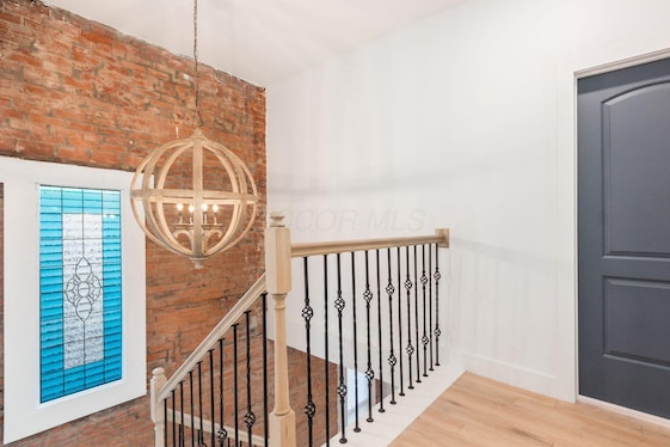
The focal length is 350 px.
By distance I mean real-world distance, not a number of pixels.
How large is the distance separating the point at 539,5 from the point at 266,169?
3.15 m

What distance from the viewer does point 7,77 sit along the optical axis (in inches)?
106

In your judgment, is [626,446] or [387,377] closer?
[626,446]

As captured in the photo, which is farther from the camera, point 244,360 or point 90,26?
point 244,360

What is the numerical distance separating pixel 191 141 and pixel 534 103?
2.25m

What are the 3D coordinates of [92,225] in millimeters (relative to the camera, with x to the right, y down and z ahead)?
(-2041, 14, 3068)

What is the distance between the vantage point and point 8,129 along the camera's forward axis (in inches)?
107

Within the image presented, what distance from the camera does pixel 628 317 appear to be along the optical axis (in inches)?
79.5

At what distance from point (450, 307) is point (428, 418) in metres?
0.89

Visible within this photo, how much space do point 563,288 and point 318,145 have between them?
257 centimetres

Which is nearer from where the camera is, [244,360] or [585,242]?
[585,242]

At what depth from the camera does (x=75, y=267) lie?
2.96 meters

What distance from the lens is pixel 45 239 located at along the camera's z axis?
2.82m

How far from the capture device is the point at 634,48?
1912 mm

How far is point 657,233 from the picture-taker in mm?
1910

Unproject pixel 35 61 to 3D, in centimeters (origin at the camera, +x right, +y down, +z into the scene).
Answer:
(-232, -125, 282)

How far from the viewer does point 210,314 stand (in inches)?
153

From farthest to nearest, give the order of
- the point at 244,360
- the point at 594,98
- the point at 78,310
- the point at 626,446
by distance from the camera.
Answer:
the point at 244,360 > the point at 78,310 > the point at 594,98 > the point at 626,446

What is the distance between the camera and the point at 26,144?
2.79m

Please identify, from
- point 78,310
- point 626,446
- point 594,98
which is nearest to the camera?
point 626,446

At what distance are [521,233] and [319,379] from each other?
348 cm

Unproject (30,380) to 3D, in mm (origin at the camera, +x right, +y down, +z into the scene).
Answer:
(-2259, 1168, 2735)

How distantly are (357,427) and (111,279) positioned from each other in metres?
2.47
